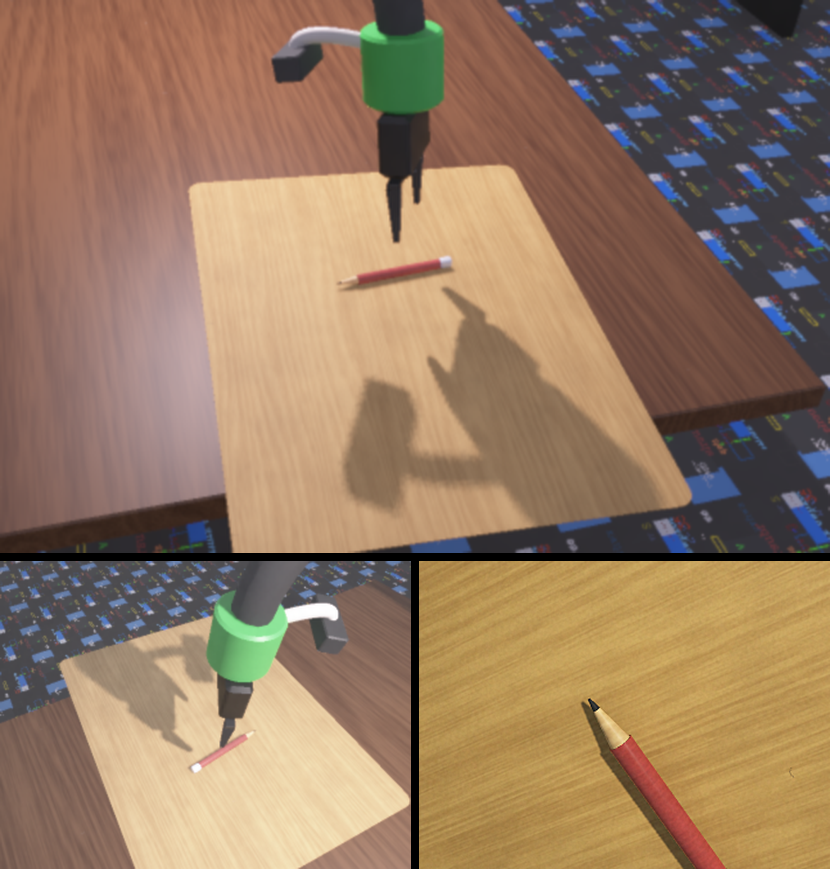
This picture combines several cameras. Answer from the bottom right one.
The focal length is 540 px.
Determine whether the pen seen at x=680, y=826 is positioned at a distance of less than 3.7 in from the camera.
No.
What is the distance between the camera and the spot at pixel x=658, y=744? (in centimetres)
The spot at pixel x=658, y=744 sits about 22.1 cm away.
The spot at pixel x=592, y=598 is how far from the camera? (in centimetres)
Approximately 20.8 cm.
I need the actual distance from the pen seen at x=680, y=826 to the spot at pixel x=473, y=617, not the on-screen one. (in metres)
Approximately 0.117 m.
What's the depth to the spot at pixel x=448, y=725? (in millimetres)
Estimated at 226 mm.
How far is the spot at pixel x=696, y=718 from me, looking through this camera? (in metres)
The camera is 0.217 m from the spot at pixel x=696, y=718.
